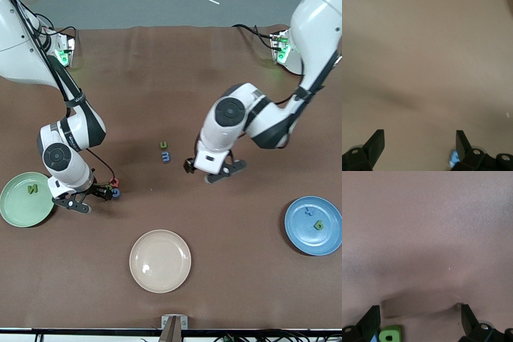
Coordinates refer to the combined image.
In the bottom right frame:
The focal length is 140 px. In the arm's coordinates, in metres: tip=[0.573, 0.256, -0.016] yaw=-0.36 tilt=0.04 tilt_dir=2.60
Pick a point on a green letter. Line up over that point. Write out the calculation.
Green letter: at (390, 333)
Spot straight below the gripper: (420, 307)
Gap right in the picture ≈ -0.031 m
Gap up in the picture ≈ -0.022 m
Picture right, in the arm's axes = (cos(yaw), sin(yaw)) = (cos(-0.36), sin(-0.36)) = (0.936, -0.352)
Picture up, in the arm's axes = (-sin(yaw), cos(yaw)) = (0.352, 0.936)
Move = gap right × picture right + gap up × picture up = -0.031 × (0.936, -0.352) + (-0.022) × (0.352, 0.936) = (-0.037, -0.010) m
Target = tip + move = (0.573, 0.256) + (-0.037, -0.010) = (0.536, 0.246) m
Distance to move = √((-0.037)² + (-0.010)²) = 0.038 m
Lined up already (within 0.02 m)? 0.038 ≥ 0.02, so no
